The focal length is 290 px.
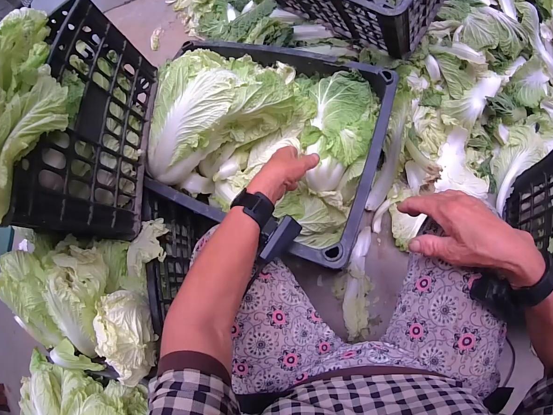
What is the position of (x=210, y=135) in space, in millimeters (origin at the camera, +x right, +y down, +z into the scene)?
(-114, -122, 471)

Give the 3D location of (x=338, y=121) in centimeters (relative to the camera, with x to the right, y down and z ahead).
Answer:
(10.4, -14.6, 46.6)

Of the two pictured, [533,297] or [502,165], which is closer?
[533,297]

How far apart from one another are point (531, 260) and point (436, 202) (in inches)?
4.77

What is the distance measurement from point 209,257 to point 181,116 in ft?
0.890

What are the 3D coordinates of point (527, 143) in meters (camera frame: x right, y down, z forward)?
(0.653, -0.156, 0.521)

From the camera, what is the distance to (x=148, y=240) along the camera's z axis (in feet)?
1.522

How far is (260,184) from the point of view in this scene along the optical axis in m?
0.360

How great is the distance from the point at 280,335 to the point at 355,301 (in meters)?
0.299

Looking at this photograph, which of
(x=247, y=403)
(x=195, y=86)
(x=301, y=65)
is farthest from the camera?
(x=301, y=65)

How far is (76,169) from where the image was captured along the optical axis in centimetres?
34.0

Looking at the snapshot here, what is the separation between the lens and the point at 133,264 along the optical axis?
47.0 centimetres

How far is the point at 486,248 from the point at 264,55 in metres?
0.504

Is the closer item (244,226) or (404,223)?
(244,226)

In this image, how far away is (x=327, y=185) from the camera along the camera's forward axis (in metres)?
0.503

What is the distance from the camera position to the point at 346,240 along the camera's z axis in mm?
377

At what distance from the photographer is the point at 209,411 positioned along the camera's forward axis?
17.0 centimetres

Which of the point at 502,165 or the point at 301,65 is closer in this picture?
the point at 301,65

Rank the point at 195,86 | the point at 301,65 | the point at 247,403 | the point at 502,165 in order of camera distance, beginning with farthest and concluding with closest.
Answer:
the point at 502,165, the point at 301,65, the point at 195,86, the point at 247,403

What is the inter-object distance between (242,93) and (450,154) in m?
0.501

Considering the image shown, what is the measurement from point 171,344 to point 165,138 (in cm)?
35.2

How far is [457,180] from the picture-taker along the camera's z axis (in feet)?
1.905

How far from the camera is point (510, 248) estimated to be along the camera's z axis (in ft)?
0.661
